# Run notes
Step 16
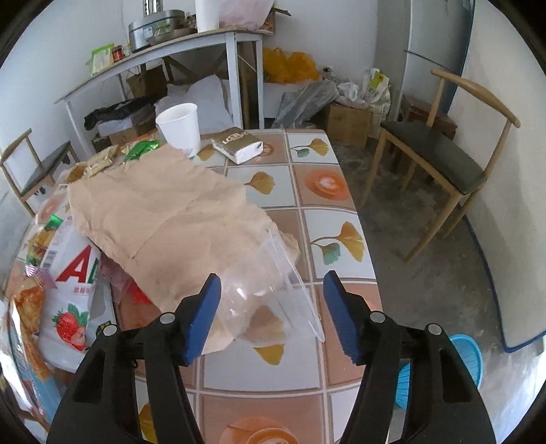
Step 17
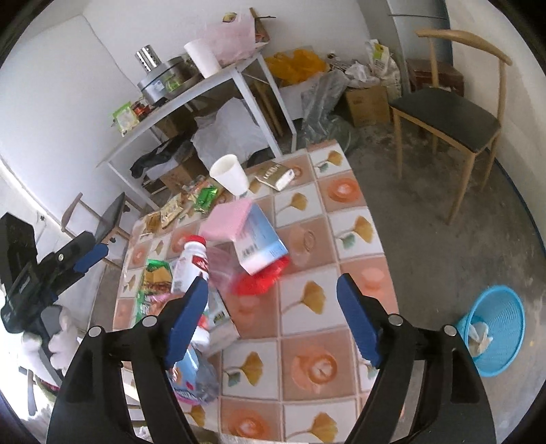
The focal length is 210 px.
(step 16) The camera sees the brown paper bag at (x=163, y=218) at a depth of 137 millimetres.
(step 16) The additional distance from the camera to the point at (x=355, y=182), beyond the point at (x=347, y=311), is 959 millimetres.
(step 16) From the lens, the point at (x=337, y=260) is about 204 millimetres away.
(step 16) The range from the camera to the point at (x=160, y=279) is 118 millimetres.
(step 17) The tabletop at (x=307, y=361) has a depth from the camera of 232 millimetres.
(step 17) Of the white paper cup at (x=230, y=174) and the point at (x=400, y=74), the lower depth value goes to the white paper cup at (x=230, y=174).
